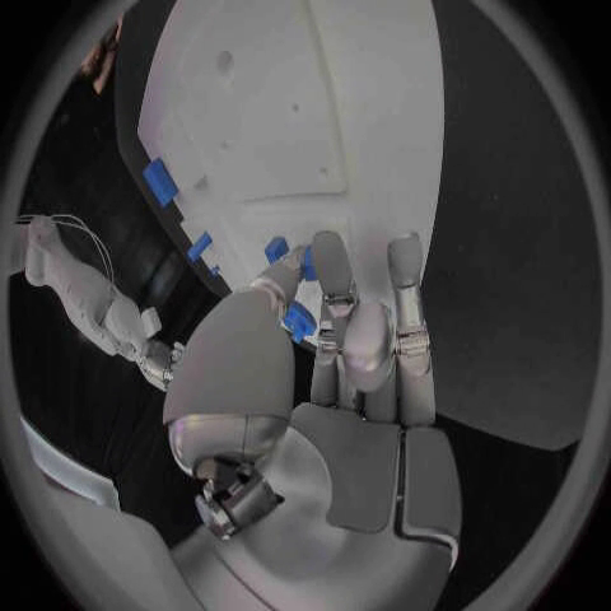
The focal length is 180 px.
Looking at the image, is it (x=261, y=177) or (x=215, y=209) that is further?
(x=215, y=209)

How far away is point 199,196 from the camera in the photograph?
18.5cm

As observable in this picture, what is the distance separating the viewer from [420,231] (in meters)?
0.082

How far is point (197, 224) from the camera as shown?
0.220 m

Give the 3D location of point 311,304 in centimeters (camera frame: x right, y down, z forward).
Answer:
(0.5, -0.3, 21.1)

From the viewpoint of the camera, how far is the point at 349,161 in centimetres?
7.9

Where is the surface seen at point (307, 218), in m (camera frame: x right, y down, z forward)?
(0.000, -0.051, 0.116)

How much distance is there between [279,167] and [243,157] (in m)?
0.034

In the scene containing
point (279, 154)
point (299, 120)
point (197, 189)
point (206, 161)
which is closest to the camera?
point (299, 120)

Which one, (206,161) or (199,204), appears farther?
(199,204)

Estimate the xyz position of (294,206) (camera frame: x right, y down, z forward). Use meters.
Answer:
(-0.010, -0.060, 0.120)

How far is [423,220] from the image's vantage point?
0.255 feet

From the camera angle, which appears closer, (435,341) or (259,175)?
(259,175)

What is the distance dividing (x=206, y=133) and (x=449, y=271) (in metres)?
0.210

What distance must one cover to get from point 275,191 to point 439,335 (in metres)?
0.172

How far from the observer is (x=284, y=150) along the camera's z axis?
0.085 m

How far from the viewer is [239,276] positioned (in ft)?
0.972

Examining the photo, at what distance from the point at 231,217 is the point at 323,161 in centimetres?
14.0

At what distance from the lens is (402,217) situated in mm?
84

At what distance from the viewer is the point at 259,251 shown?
192mm

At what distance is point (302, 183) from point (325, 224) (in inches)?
1.07

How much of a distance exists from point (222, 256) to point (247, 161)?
0.591 feet

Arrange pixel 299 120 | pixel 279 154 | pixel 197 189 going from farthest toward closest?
1. pixel 197 189
2. pixel 279 154
3. pixel 299 120
